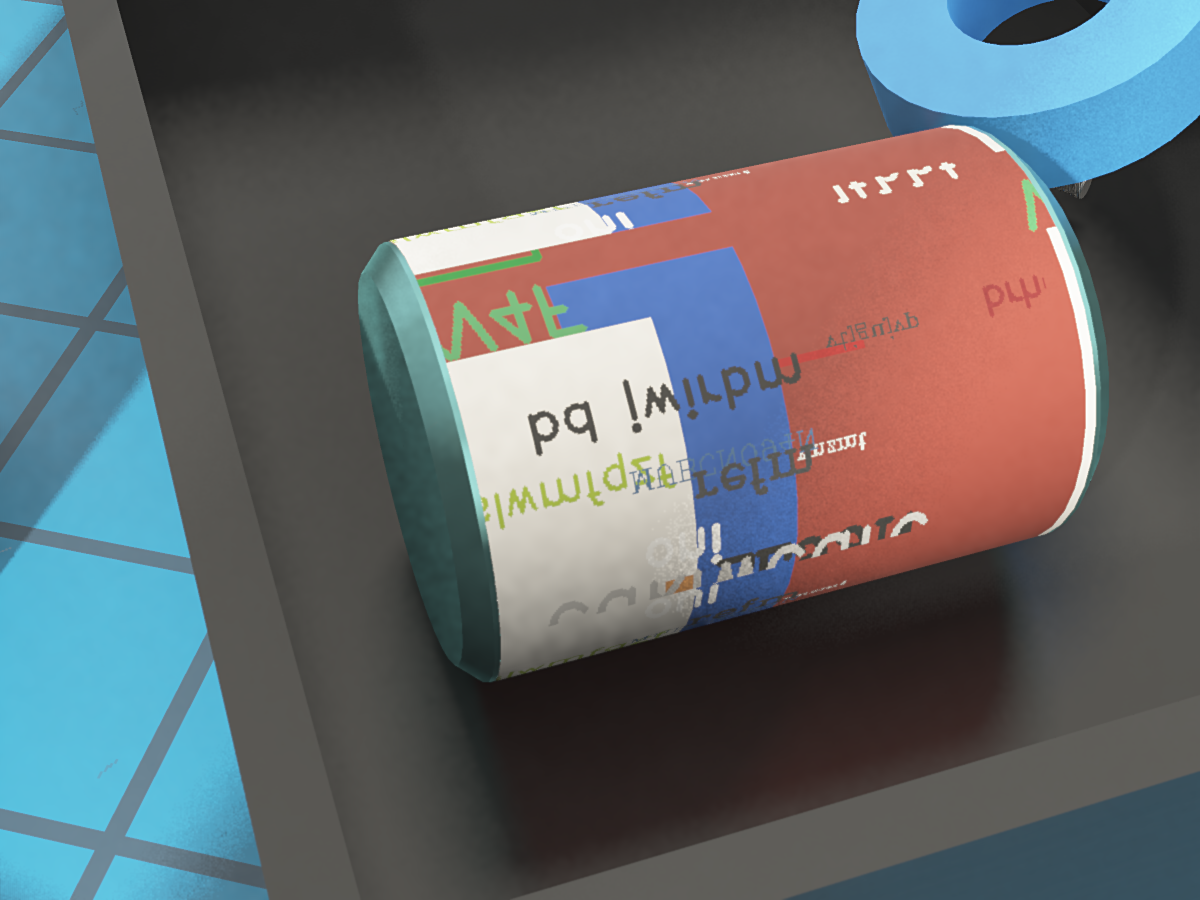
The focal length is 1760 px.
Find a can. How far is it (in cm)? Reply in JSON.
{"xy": [730, 392], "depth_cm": 26.4}
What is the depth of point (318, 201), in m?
0.401
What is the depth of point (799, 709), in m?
0.301
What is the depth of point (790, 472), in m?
0.268
